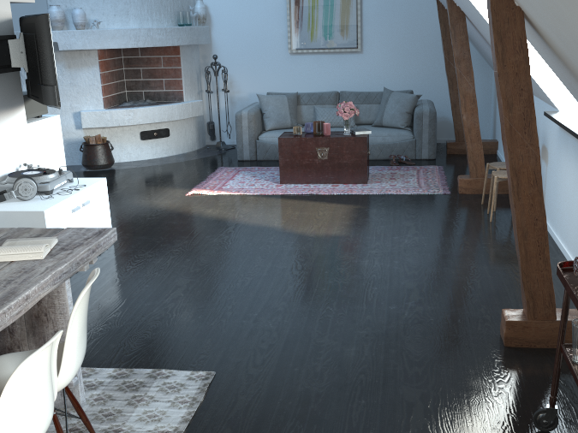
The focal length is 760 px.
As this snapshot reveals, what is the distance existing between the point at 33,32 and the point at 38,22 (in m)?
0.18

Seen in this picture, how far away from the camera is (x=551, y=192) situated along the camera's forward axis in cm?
584

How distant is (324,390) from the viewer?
3.48 meters

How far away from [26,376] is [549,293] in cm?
262

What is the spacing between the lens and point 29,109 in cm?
620

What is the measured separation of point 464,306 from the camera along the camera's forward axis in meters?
4.43

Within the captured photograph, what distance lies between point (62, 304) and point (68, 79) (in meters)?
6.63

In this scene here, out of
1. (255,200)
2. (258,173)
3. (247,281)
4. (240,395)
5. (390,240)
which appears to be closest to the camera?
(240,395)

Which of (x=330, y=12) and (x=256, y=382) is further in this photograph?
(x=330, y=12)

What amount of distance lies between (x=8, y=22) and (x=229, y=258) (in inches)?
94.3

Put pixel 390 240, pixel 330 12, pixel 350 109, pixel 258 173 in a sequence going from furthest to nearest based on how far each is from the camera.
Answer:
pixel 330 12 → pixel 258 173 → pixel 350 109 → pixel 390 240

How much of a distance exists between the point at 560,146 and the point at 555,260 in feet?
2.96

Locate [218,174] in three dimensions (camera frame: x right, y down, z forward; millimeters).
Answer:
(-784, -462, 8600)

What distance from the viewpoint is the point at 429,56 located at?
10029 millimetres

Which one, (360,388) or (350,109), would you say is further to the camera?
(350,109)

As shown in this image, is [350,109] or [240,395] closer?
[240,395]

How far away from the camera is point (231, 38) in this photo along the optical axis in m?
10.4

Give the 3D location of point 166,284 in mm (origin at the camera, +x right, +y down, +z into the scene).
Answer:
(-805, 450, 5033)

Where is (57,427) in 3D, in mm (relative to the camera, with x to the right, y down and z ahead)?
(-824, 754, 2717)

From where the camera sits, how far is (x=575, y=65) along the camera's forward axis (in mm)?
3268

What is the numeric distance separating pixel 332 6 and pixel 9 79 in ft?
17.3

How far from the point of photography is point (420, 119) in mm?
8983

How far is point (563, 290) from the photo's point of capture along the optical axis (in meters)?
4.62
